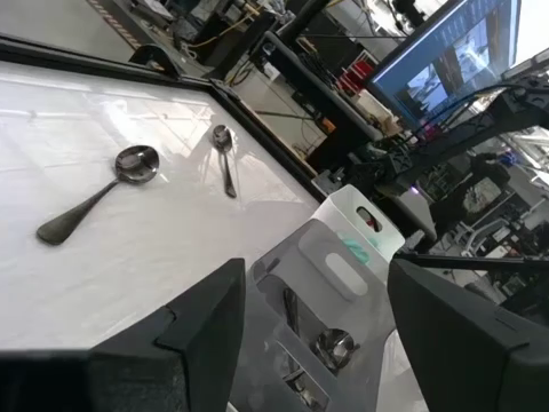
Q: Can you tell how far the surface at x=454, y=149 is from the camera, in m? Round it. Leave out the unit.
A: 0.64
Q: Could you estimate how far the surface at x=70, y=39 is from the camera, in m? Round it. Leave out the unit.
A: 2.62
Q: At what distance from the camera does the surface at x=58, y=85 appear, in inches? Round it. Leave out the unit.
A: 16
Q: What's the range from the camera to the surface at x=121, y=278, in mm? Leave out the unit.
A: 279
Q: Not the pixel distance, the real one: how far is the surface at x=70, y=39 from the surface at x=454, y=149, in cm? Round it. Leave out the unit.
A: 285
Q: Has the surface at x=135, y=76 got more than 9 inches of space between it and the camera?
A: yes
